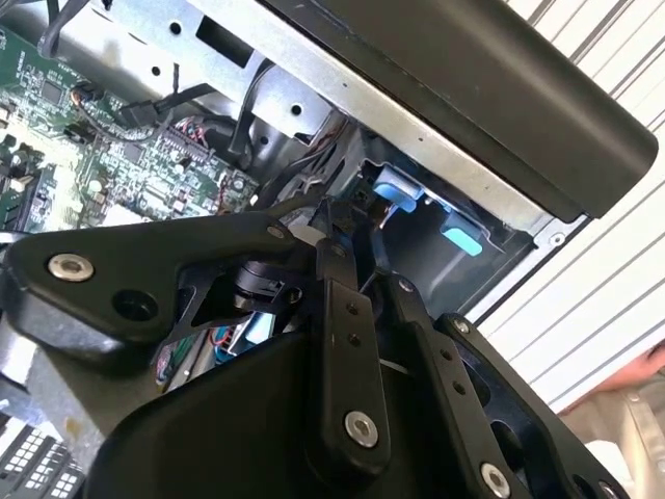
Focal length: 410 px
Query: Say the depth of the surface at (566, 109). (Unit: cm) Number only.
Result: 12.0
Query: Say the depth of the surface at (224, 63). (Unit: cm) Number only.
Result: 18.2
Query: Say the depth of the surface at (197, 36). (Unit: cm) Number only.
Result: 17.8
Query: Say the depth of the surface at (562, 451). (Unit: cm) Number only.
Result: 8.3
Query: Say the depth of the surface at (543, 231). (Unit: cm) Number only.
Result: 14.1
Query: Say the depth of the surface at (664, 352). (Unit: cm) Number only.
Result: 59.5
